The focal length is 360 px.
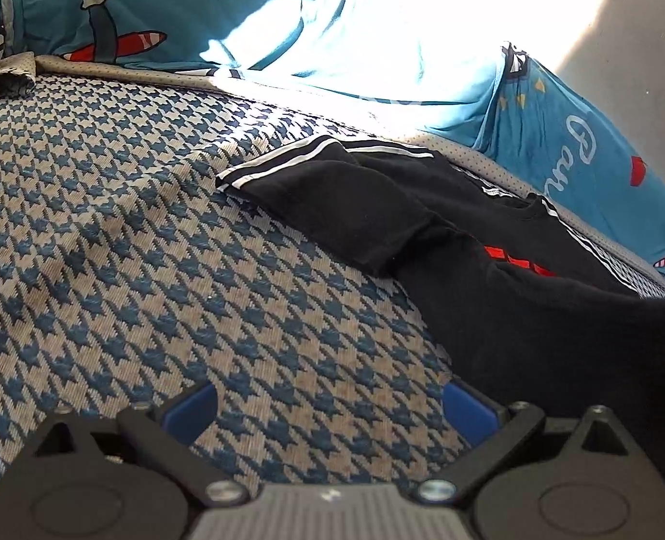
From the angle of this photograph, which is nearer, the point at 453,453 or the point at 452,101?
the point at 453,453

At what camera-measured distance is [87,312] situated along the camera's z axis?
0.566 ft

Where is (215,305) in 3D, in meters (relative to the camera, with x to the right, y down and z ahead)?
(-0.070, 0.021, 0.207)

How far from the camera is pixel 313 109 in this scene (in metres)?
0.38

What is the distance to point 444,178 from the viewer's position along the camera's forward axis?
364mm

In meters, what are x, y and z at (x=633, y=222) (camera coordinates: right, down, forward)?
(0.571, -0.105, 0.504)

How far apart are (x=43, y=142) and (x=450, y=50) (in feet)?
1.47

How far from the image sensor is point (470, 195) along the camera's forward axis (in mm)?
364

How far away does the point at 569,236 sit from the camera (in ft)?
1.38

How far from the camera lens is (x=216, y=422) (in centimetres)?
16.5

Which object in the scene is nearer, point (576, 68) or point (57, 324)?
point (57, 324)

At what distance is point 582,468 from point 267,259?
21.6 centimetres

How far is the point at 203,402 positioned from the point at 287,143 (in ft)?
0.89

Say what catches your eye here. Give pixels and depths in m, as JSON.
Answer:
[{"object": "cover", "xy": [105, 257], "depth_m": 0.196}, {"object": "shirt", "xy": [419, 209], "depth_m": 0.282}, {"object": "houndstooth mattress", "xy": [129, 257], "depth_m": 0.205}]

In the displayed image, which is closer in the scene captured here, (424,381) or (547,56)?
(424,381)

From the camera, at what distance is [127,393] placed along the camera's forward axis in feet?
0.51

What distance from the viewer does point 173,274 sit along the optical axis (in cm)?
20.8

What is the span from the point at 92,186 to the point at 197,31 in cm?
24.9
